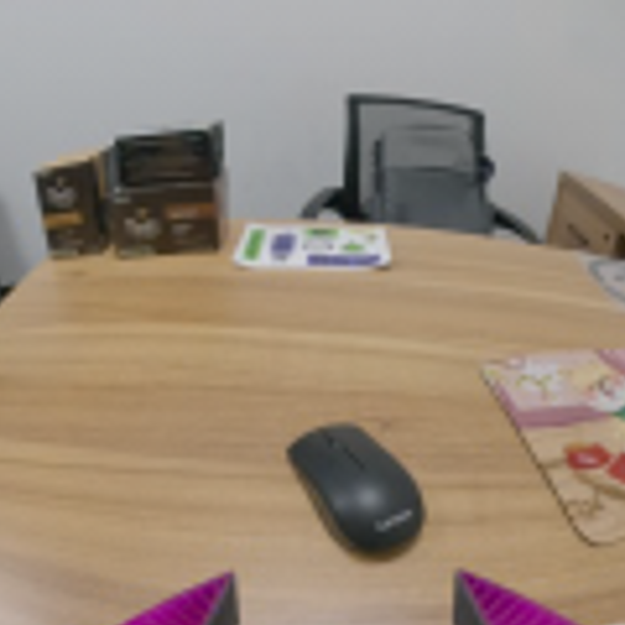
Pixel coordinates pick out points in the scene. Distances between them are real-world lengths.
Euclidean distance the point at x=434, y=544 to the point at x=539, y=75: 176.9 centimeters.
the point at x=382, y=49–the point at x=216, y=455 distance: 160.7 centimeters.
the point at x=476, y=513 distance from lens: 27.2 centimeters.
sensor-to-point at x=382, y=49 distance: 145.7 centimeters.
